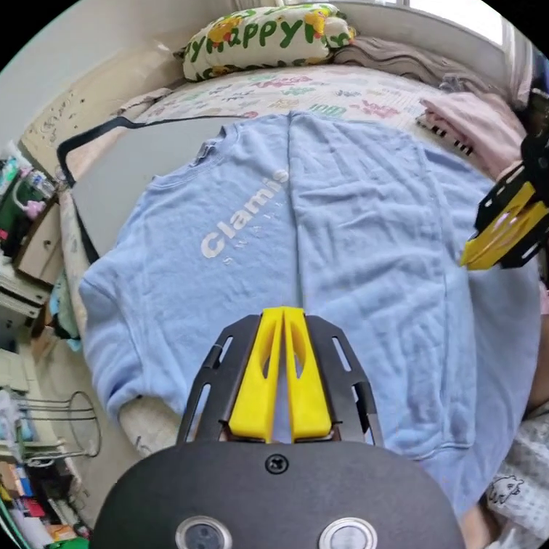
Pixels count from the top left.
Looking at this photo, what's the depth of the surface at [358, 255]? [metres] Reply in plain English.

I'd estimate 0.204 meters.

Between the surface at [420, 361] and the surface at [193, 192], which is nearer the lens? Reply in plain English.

The nearer one is the surface at [420, 361].

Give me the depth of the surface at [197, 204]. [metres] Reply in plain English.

0.301 meters.

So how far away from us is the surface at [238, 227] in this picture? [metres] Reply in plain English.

I'd say 0.261 meters.

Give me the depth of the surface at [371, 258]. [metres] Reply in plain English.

0.199 meters from the camera.

